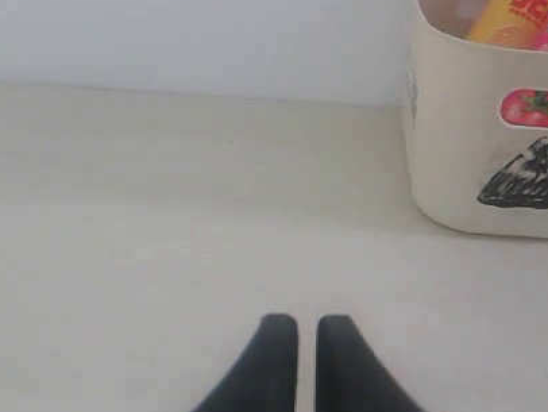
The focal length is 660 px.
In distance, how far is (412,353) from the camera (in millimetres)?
367

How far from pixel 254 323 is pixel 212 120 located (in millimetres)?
281

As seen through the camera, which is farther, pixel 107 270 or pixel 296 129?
pixel 296 129

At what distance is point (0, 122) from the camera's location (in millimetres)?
617

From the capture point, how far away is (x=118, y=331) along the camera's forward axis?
1.266 ft

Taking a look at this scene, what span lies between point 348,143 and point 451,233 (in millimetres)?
152

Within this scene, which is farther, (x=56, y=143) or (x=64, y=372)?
(x=56, y=143)

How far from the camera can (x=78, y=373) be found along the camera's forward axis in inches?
14.15

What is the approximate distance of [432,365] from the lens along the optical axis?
359mm

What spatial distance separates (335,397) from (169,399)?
27.3 centimetres

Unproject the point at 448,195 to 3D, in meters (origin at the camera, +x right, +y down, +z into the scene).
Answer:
(0.123, -0.008, 0.461)

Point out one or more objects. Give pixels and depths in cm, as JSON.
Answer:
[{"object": "tabletop", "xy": [92, 223], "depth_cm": 47.8}, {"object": "triangle bin", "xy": [455, 169], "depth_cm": 44.5}]

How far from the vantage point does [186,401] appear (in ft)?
1.12

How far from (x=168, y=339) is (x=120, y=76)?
1.220 feet

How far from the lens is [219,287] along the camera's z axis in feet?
1.38

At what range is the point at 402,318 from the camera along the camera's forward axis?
1.286ft

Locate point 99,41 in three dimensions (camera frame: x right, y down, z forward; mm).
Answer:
(-168, -159, 657)

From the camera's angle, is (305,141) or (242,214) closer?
(242,214)
